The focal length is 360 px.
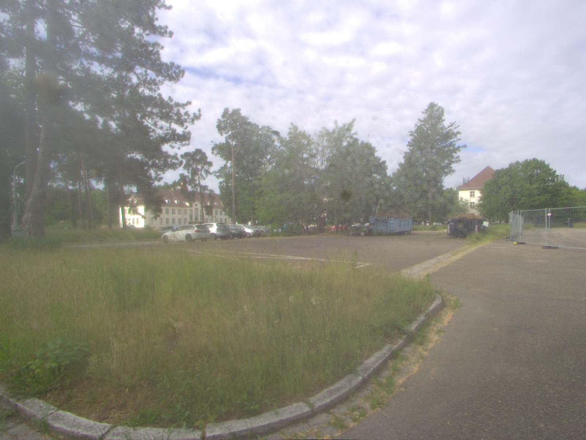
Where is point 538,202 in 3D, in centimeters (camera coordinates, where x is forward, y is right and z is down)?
(7642, 5445, -369)

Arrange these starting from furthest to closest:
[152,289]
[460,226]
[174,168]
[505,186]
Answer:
[505,186]
[460,226]
[174,168]
[152,289]

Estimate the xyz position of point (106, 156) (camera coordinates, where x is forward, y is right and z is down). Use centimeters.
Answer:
(2380, -1181, -391)

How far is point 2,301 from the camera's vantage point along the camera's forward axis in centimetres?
515

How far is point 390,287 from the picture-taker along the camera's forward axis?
21.8ft

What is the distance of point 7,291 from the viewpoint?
5.32 meters

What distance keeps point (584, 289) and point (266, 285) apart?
701 centimetres

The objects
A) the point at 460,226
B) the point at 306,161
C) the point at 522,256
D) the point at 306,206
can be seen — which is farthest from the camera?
the point at 306,161

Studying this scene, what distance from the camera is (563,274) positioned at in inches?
377

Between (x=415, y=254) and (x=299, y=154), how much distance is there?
20790 millimetres

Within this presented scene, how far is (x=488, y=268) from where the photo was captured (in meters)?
11.0

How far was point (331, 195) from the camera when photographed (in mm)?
30687

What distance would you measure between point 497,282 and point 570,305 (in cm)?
246

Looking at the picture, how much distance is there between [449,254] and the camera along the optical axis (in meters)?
16.7

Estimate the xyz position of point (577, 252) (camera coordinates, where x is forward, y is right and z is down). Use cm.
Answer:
(1552, 1295, 142)

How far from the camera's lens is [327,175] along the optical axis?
32430mm

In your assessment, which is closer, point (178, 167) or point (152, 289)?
point (152, 289)

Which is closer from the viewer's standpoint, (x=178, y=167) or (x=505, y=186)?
(x=178, y=167)

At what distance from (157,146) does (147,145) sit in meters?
0.63

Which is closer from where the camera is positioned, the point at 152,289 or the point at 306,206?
the point at 152,289

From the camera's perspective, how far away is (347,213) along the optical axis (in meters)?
31.4

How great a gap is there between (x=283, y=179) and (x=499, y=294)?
1061 inches

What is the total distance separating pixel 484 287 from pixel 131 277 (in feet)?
24.2
